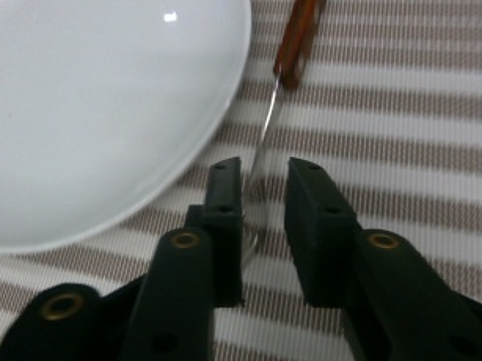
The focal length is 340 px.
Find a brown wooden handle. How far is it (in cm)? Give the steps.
Pixel: (294, 52)
Edge pixels: (285, 29), (312, 38)
Apparent size = sqrt((312 - 285)^2 + (38 - 29)^2) = 28 px
Actual size ≈ 1.4 cm
Distance from the camera = focal length * actual size / apparent size = 340 * 1.4 / 28 = 17.0 cm
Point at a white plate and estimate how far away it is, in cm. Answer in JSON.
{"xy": [69, 80], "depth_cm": 18.4}
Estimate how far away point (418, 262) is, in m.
0.065
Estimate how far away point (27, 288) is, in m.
0.156
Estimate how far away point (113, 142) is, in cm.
16.6
